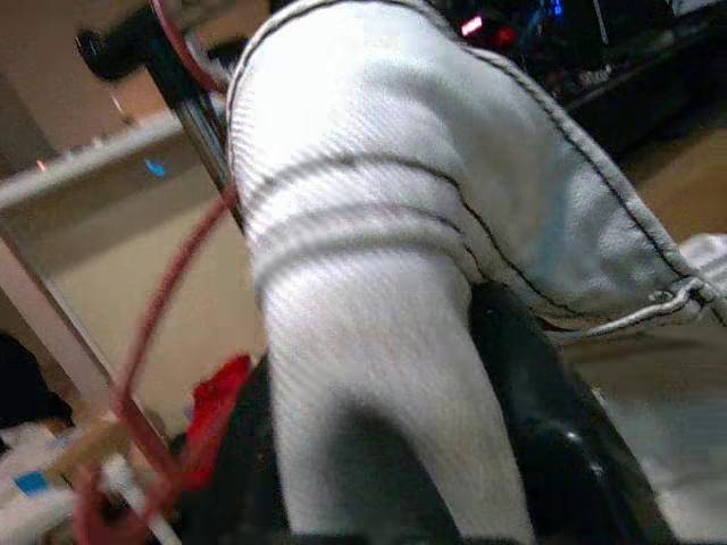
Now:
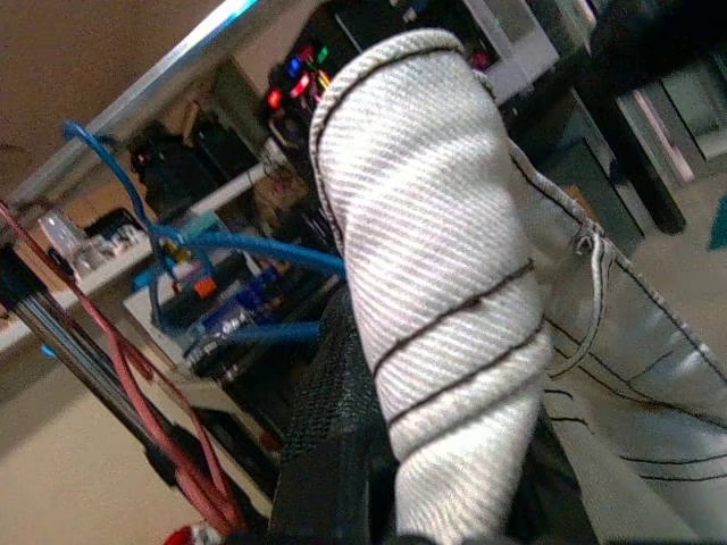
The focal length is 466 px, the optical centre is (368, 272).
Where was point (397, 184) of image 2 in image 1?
moved
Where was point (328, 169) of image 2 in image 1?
moved
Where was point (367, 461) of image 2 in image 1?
moved
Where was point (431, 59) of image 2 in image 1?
moved
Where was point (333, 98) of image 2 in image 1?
moved
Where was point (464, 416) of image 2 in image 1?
moved
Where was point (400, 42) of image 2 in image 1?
moved
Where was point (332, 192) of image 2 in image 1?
moved
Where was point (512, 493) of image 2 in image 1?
on the gripper
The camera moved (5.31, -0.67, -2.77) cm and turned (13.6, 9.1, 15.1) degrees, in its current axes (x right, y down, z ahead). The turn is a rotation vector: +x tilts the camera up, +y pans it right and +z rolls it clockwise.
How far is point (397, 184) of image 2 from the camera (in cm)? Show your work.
In image 1: it moved, so can't triangulate
Depth by eye ≈ 6.0 cm
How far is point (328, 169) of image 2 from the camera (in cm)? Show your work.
In image 1: it moved, so can't triangulate
Depth by eye ≈ 6.3 cm
